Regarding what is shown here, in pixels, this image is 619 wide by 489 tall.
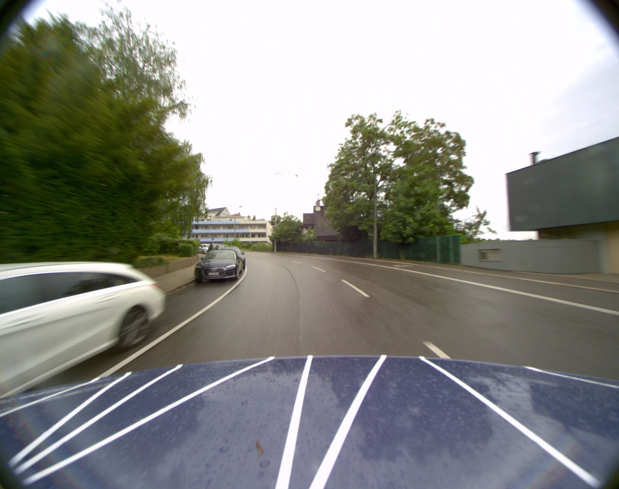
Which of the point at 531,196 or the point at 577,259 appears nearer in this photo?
the point at 577,259

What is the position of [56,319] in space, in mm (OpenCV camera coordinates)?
(-2916, 836, 2496)

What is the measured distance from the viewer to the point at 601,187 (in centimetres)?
942

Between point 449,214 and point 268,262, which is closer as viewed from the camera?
point 268,262

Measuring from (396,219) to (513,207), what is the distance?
7320 mm

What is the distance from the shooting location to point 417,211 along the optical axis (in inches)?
667

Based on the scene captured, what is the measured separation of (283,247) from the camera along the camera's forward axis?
40712 millimetres

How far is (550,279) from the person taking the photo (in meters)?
8.31

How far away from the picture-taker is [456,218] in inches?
981

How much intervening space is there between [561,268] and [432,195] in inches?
325

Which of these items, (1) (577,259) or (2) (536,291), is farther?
(1) (577,259)

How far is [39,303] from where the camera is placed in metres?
2.49

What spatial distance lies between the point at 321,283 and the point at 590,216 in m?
12.4

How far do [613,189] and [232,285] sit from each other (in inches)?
653

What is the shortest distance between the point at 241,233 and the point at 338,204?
53.6 meters

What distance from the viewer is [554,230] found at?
460 inches

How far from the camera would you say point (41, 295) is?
8.37ft

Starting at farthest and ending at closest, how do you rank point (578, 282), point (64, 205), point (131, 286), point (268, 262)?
1. point (268, 262)
2. point (578, 282)
3. point (64, 205)
4. point (131, 286)

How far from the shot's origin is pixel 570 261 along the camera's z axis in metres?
9.89

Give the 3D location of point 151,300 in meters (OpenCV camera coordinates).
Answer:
(-2.91, 0.97, 3.97)

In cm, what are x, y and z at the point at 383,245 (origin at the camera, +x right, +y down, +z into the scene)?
(683, -10, 2044)

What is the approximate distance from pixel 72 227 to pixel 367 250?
68.6 ft

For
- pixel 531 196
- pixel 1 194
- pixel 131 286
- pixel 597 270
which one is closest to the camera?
pixel 131 286
